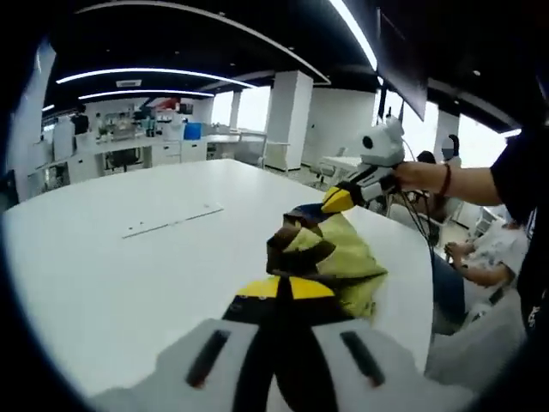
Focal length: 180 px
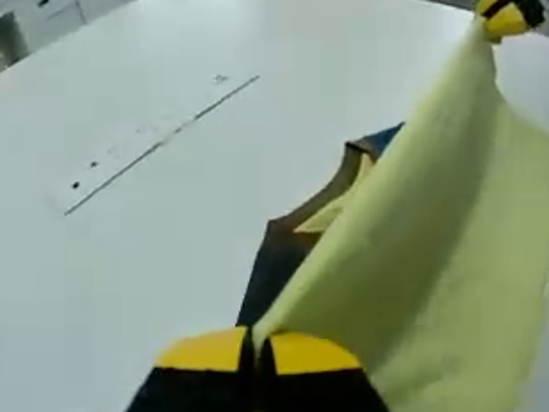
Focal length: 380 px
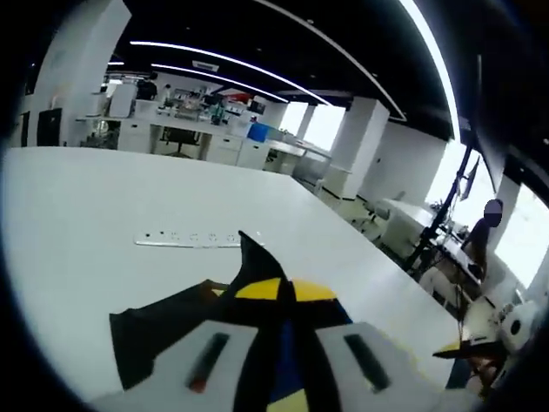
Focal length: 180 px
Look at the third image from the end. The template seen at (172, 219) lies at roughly 0.40 meters from the camera.
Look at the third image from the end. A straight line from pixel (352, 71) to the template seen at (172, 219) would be 4.80 meters long.
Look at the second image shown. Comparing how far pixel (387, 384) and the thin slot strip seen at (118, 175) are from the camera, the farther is the thin slot strip seen at (118, 175).
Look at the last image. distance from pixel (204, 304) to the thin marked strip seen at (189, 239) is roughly 0.16 meters
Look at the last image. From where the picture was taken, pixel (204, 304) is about 0.24 meters away.
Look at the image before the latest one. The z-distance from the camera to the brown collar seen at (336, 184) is 0.32 meters.
